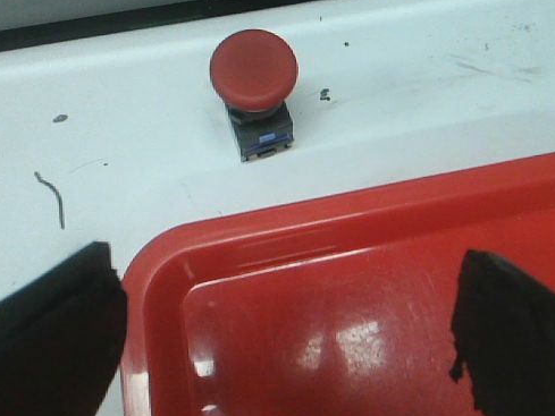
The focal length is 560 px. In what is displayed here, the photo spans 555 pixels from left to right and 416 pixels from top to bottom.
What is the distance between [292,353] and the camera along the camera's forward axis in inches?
10.73

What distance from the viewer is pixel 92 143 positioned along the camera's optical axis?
0.987ft

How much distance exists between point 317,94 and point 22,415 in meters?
0.254

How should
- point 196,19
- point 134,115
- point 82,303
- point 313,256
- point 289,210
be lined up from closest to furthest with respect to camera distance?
1. point 82,303
2. point 289,210
3. point 313,256
4. point 134,115
5. point 196,19

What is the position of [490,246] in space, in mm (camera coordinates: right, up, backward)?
(109, -20, -285)

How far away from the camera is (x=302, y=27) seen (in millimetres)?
322

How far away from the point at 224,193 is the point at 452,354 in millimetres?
138

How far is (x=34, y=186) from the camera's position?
295 millimetres

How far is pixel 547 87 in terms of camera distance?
312 mm

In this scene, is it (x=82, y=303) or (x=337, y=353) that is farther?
(x=337, y=353)

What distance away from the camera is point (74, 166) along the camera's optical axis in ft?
0.977

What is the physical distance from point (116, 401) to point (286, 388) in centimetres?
7.8

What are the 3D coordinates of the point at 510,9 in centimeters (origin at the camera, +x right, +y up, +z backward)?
(14.1, 12.0, -32.7)

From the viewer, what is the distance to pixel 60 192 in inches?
11.57

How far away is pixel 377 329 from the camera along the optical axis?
276mm

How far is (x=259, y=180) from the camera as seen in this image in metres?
0.295

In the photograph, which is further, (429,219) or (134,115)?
(134,115)

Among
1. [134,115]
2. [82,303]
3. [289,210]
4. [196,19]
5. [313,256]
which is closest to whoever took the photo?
[82,303]

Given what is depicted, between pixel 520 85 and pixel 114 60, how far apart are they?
23.3cm

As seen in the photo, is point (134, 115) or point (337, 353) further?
point (134, 115)

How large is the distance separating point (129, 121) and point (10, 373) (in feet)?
0.798

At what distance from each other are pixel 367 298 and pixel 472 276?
0.580 feet

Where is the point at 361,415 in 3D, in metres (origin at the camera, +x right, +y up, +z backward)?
(0.039, -0.095, -0.266)
